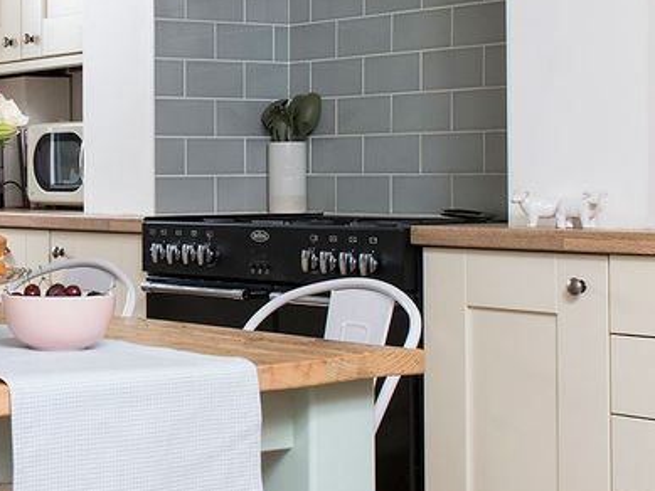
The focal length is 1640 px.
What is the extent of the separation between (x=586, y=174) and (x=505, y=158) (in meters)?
0.65

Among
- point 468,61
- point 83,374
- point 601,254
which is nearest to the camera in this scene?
point 83,374

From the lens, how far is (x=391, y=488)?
351cm

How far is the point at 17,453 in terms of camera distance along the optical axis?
185cm

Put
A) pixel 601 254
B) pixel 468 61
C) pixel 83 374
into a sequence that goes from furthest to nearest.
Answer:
pixel 468 61 → pixel 601 254 → pixel 83 374

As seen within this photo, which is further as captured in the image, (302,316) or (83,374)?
(302,316)

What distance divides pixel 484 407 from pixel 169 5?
1.66m

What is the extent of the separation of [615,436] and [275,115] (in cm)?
180

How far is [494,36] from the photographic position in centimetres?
408

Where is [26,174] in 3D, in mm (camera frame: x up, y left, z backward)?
(229, 962, -5185)

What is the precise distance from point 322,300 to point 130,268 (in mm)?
844

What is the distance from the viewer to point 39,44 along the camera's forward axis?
17.2 ft

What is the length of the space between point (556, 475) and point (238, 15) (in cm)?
190

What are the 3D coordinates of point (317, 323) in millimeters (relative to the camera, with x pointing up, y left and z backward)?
(-169, 24, -3573)

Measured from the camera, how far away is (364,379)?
2.22 m

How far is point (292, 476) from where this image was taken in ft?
7.28

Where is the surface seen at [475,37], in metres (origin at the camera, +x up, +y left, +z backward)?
(0.51, -0.36, -4.12)

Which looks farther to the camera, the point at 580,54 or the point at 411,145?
the point at 411,145

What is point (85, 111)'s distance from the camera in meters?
4.75

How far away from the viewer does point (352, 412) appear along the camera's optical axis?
223 cm

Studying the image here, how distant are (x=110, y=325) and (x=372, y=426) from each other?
1.60 ft

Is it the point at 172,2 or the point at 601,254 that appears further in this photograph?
the point at 172,2

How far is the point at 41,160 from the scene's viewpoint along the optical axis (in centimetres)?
497
